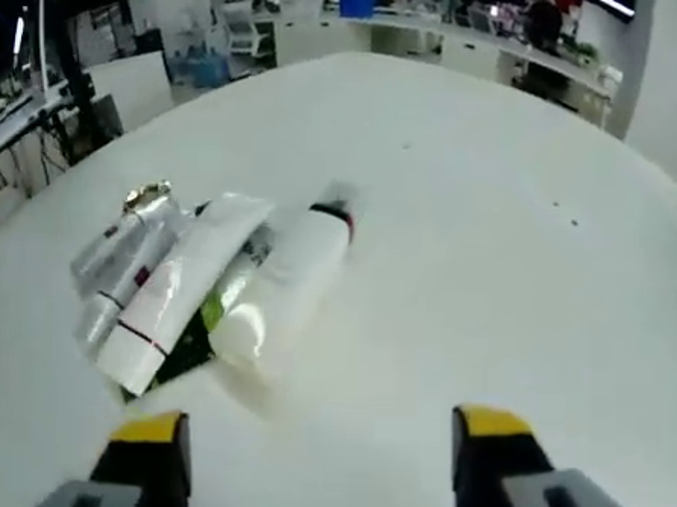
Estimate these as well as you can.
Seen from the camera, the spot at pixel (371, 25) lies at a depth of 2.2 meters.
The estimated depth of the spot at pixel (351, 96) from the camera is 0.5 meters.
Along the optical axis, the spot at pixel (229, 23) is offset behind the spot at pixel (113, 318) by 2.4 meters.
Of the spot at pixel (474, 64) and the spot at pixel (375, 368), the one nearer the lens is the spot at pixel (375, 368).
